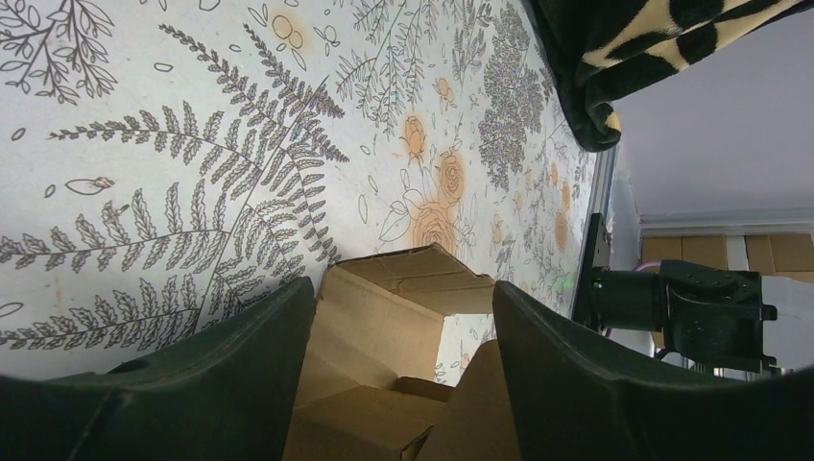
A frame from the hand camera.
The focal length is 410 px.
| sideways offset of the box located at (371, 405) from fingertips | Left: 1.1cm. |
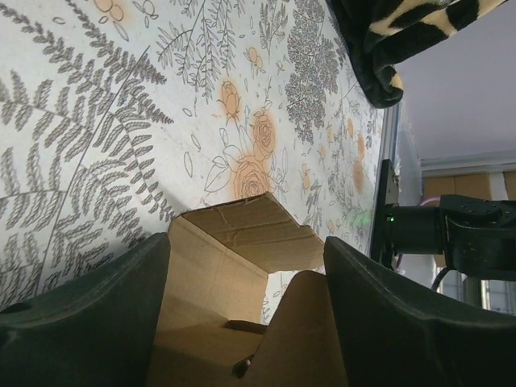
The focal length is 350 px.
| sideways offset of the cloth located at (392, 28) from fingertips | Right: 14.4cm. |
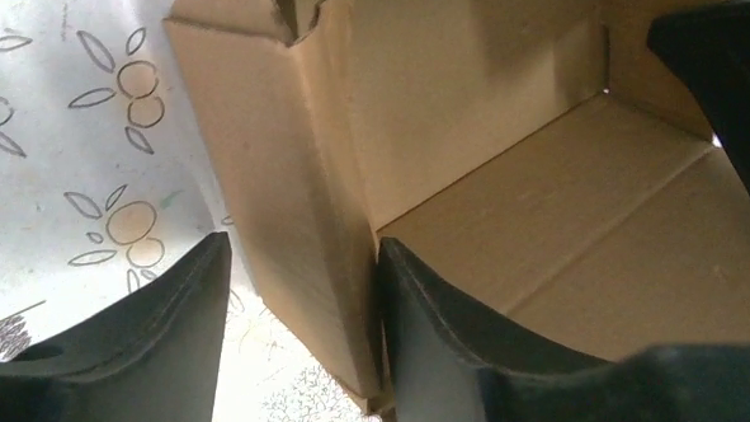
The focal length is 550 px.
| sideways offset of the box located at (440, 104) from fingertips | Right: 4.5cm. |
